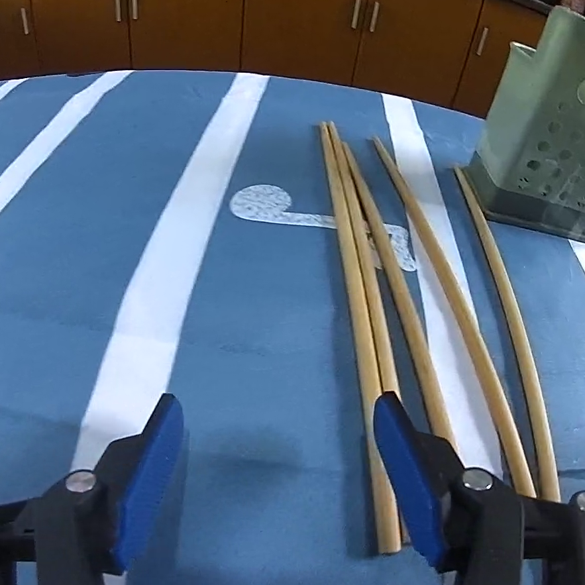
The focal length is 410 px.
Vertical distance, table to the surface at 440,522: 6 cm
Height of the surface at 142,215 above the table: 0 cm
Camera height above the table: 14 cm
